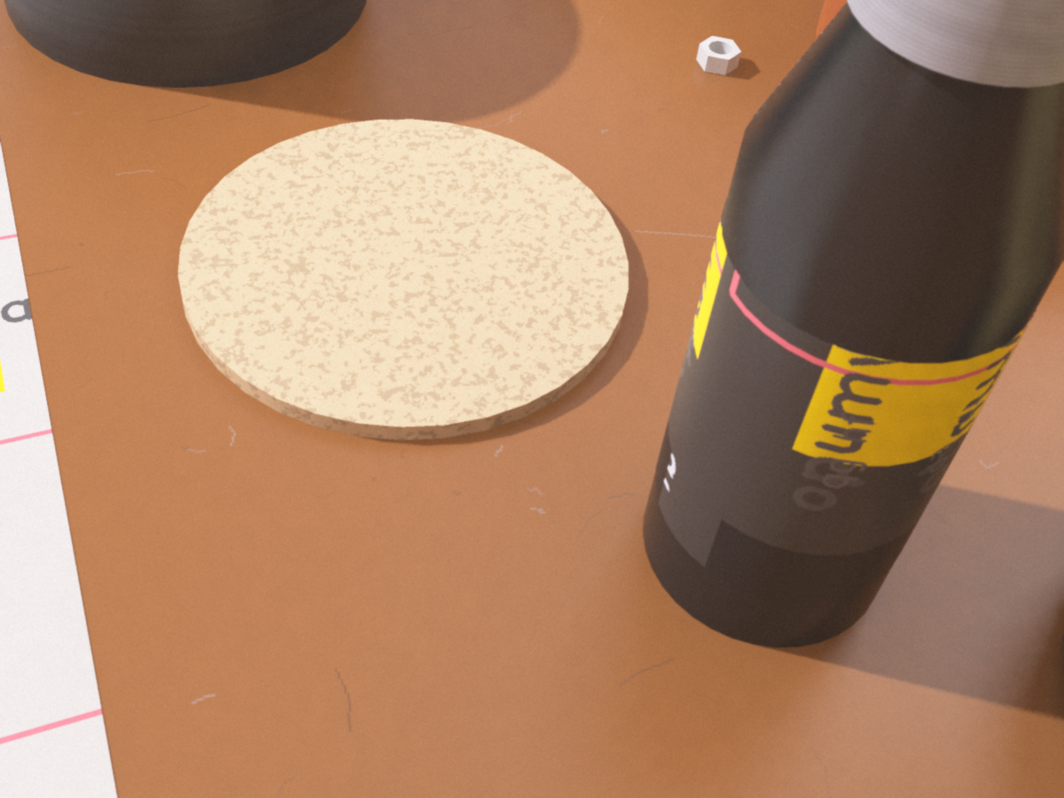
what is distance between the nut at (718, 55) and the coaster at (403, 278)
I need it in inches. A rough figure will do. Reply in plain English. Just about 5 inches.
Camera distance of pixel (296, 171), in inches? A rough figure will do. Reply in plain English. I'd say 11 inches.
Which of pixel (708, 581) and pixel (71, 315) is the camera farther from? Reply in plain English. I'd go with pixel (71, 315).
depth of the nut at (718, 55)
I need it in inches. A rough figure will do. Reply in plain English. Estimated at 13 inches.
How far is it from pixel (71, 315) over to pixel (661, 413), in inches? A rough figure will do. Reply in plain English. Roughly 5 inches.
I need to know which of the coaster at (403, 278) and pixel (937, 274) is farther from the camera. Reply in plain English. It would be the coaster at (403, 278).
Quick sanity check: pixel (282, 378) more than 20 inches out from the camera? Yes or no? no
